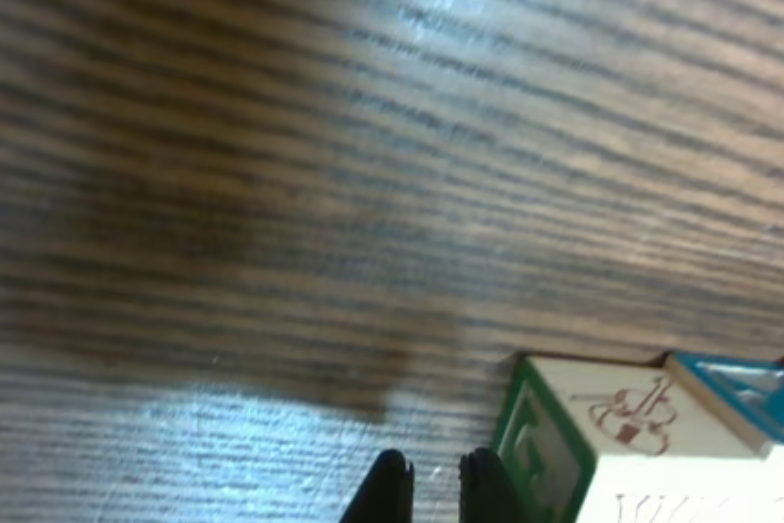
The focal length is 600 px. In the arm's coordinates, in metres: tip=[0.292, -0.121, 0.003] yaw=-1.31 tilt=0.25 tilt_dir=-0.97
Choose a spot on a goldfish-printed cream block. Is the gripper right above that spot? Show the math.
Goldfish-printed cream block: pixel (651, 492)
Going straight down, the gripper lands at: (404, 429)
Offset right in the image ~ 0.030 m
Offset up in the image ~ 0.004 m
Image right, in the arm's axes = (cos(yaw), sin(yaw)) = (cos(-1.31), sin(-1.31)) = (0.258, -0.966)
Image up, in the arm's axes = (-sin(yaw), cos(yaw)) = (0.966, 0.258)
Move = offset right * image right + offset up * image up = 0.030 * (0.258, -0.966) + 0.004 * (0.966, 0.258) = (0.012, -0.028) m
Target = tip + move = (0.292, -0.121) + (0.012, -0.028) = (0.304, -0.149) m
Length of the move = sqrt(0.012**2 + (-0.028)**2) = 0.030 m
Lined up (within 0.02 m)? 0.030 >= 0.02, so no
